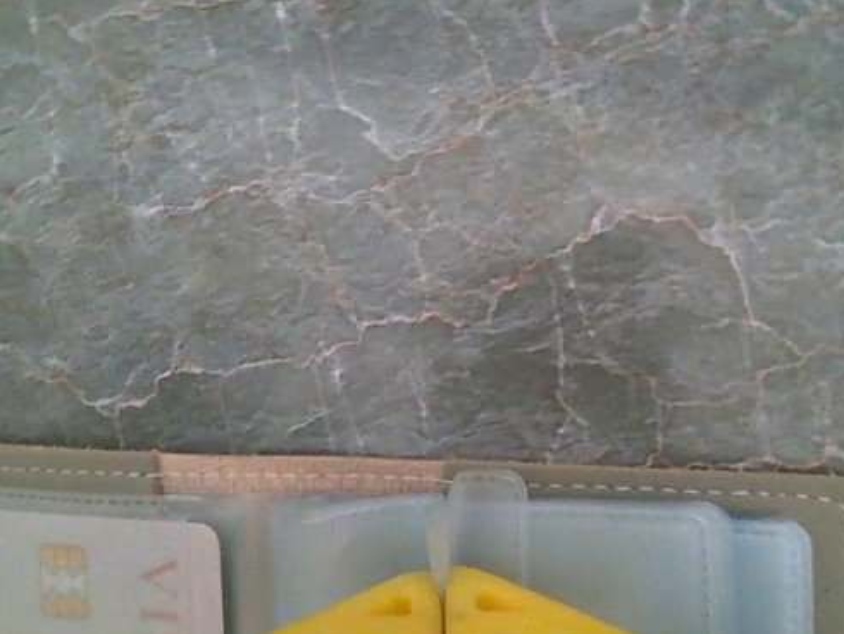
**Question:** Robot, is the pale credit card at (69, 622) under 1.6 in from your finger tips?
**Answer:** No.

